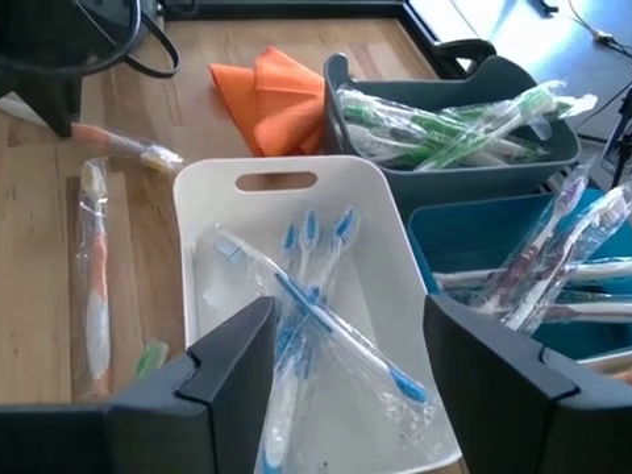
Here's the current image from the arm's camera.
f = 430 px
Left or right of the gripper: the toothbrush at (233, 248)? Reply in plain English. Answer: To grasp the toothbrush at (233, 248), the jaws have to slide left.
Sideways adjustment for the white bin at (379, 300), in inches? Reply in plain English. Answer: With respect to the gripper tips, the lateral displacement of the white bin at (379, 300) is 1.2 in right.
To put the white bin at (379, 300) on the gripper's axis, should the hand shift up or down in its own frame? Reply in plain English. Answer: In the tool frame, the vertical direction toward the white bin at (379, 300) is down.
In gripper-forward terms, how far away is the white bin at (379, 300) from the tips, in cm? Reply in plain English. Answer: The remaining forward travel before the fingers are even with the white bin at (379, 300) is 15.6 cm.
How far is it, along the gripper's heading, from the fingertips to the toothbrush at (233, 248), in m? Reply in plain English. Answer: In the gripper's forward direction, the gap from the tips to the toothbrush at (233, 248) measures 0.184 m.
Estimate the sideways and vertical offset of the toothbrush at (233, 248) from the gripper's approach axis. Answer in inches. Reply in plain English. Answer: In the end effector's frame, pointing the fingers straight at the toothbrush at (233, 248) calls for a shift of 2.7 in left and 2.3 in down.
